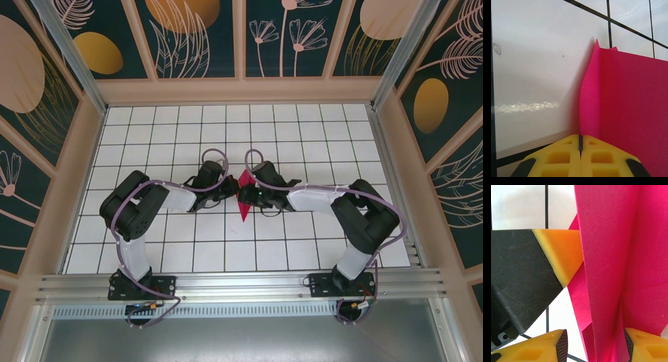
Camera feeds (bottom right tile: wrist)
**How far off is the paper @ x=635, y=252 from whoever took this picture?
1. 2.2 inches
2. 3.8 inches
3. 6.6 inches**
2

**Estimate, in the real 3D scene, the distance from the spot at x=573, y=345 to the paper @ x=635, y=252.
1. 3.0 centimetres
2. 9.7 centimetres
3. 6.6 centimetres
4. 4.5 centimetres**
2

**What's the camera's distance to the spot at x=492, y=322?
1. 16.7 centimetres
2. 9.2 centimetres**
2

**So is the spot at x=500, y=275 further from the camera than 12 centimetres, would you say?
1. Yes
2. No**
2

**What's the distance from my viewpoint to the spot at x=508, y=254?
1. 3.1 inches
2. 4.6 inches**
1

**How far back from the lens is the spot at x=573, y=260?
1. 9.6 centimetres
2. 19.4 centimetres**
1

